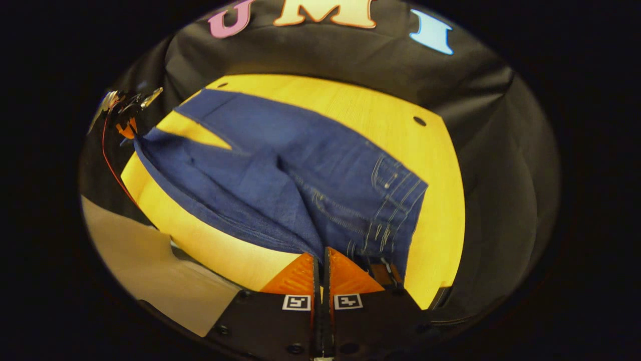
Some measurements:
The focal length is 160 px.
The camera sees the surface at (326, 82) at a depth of 53 cm.
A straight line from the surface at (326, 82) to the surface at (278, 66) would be 24 cm long.
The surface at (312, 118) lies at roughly 36 cm from the camera.
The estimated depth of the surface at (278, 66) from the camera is 50 cm.
